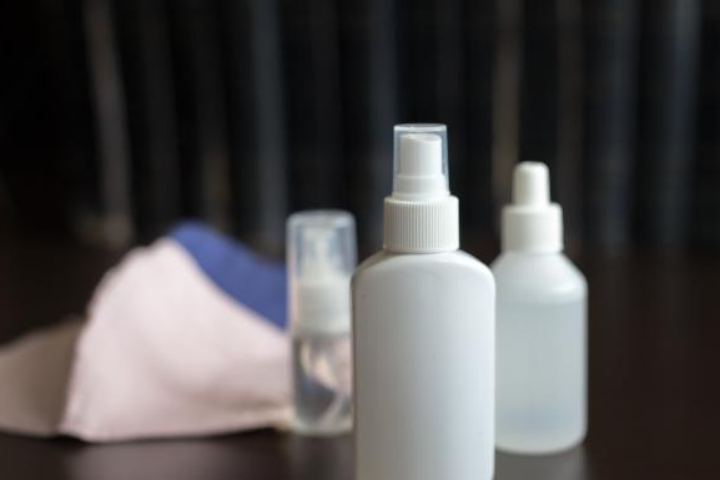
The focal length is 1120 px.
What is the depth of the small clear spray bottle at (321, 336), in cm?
62.6
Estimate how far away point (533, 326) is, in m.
0.571
